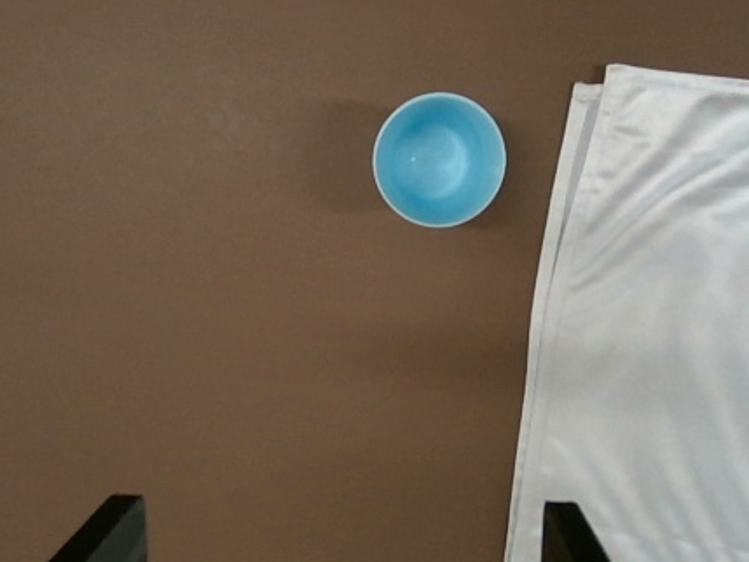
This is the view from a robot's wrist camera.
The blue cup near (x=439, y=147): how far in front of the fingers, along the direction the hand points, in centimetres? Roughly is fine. about 31 centimetres
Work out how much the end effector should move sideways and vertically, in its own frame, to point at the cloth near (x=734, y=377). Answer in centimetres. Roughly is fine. right: 27 centimetres, then down: 4 centimetres
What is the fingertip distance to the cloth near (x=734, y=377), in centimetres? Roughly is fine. about 43 centimetres
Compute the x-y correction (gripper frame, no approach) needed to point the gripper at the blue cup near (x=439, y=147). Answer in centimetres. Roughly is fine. right: 4 centimetres, then up: 12 centimetres
